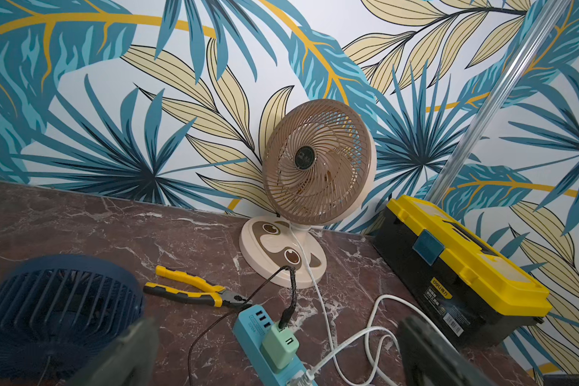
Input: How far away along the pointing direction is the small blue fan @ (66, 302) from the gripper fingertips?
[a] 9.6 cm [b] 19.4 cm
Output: [a] 9.6 cm
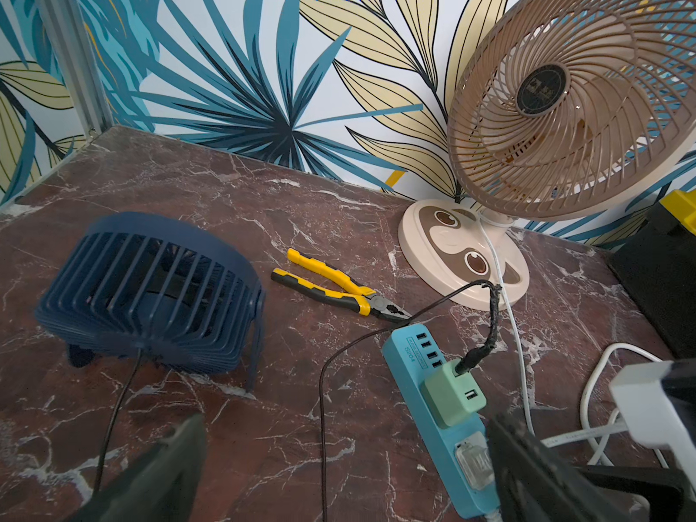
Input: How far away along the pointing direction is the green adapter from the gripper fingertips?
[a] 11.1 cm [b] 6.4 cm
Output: [a] 11.1 cm
